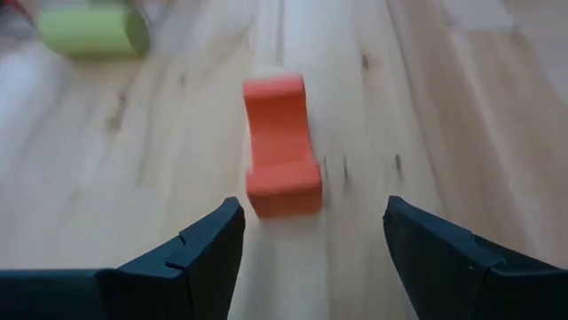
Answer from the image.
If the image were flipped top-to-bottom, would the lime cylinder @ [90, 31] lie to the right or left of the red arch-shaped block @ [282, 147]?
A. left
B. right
A

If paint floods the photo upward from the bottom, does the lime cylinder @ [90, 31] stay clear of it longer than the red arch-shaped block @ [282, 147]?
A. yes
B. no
A

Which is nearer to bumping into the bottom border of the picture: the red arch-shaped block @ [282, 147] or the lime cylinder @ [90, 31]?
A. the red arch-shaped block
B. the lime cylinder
A

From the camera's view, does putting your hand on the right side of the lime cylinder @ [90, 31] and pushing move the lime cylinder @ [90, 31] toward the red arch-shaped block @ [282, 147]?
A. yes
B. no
B

